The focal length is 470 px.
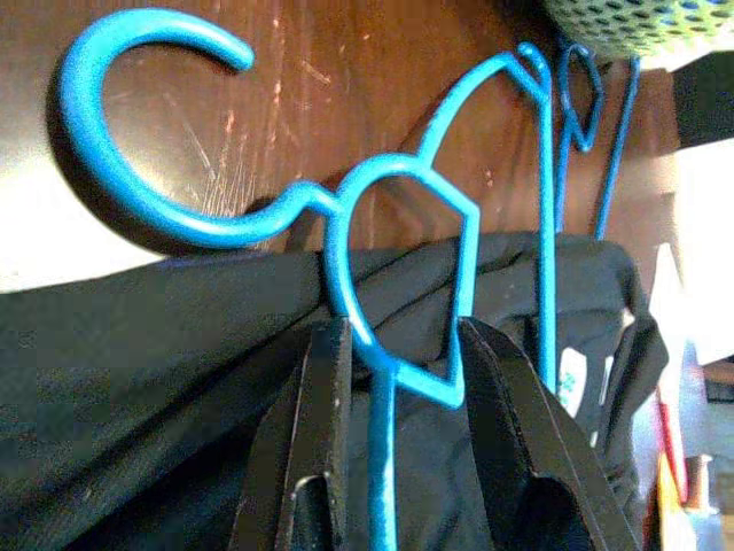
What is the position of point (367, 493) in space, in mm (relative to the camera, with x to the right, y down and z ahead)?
(0, 56, 115)

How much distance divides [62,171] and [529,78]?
21.1 cm

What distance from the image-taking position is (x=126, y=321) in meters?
0.085

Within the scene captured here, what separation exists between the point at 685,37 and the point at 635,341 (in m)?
0.176

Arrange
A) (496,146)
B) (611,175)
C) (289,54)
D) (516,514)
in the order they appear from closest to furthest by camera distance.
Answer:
(516,514)
(289,54)
(496,146)
(611,175)

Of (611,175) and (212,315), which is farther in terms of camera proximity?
(611,175)

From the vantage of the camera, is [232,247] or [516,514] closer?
[516,514]

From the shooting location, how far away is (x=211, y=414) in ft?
0.301

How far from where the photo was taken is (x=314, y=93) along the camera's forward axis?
133mm

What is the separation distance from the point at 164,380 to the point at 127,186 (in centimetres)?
3.7

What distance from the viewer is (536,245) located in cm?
21.3

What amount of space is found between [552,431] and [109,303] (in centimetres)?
7.8

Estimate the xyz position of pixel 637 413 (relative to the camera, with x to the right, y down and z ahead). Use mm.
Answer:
(186, 100, 318)

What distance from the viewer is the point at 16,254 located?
0.081m

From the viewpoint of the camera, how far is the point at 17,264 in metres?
0.081

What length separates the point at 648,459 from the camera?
0.347 metres

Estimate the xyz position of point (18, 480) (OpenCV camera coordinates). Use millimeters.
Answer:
(-55, 33, 73)

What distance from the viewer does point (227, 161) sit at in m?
0.112

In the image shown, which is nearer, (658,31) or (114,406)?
(114,406)

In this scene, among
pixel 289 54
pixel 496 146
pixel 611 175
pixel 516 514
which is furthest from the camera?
pixel 611 175

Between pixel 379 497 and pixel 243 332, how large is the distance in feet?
0.169

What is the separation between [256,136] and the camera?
118 mm

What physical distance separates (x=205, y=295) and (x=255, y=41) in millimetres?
69
